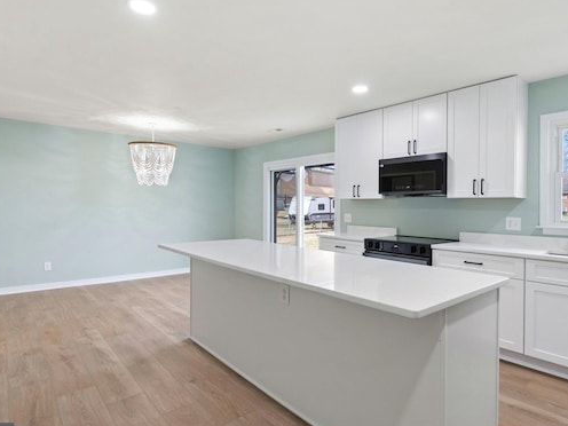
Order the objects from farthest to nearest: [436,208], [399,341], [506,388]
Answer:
[436,208] → [506,388] → [399,341]

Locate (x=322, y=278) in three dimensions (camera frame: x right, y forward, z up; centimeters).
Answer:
(19, 170, -31)

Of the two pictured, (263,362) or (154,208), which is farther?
(154,208)

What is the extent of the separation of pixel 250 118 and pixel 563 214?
3390 millimetres

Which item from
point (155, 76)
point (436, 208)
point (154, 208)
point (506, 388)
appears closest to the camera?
point (506, 388)

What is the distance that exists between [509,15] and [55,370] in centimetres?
381

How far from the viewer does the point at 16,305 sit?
4.41m

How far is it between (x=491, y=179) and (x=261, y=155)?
13.0 feet

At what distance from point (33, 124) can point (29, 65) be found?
248 cm

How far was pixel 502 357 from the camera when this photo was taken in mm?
2834

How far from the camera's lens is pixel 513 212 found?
3.08m

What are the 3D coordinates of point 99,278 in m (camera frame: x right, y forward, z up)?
(-2.77, 5.52, -0.98)

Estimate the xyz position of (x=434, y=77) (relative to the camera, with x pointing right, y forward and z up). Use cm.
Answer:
(128, 293, 115)

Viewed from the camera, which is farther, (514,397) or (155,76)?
(155,76)

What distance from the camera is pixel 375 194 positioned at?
395 centimetres

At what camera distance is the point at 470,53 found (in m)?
2.46

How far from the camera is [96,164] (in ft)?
17.8

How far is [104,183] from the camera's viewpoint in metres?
5.51

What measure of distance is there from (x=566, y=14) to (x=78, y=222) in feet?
19.1

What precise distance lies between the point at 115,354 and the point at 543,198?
3774mm

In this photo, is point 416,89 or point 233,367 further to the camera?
point 416,89

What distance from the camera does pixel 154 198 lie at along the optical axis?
5.98 metres

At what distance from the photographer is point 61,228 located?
5192mm
